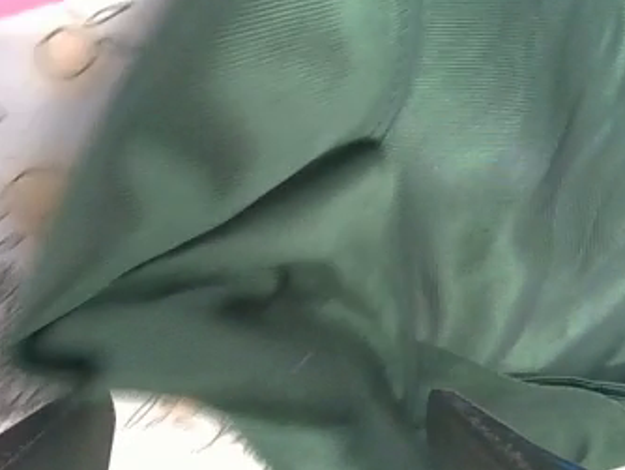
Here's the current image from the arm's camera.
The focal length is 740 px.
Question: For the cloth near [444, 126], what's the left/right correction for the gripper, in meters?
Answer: 0.038 meters to the right

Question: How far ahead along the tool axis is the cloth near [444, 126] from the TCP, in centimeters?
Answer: 5.1 centimeters

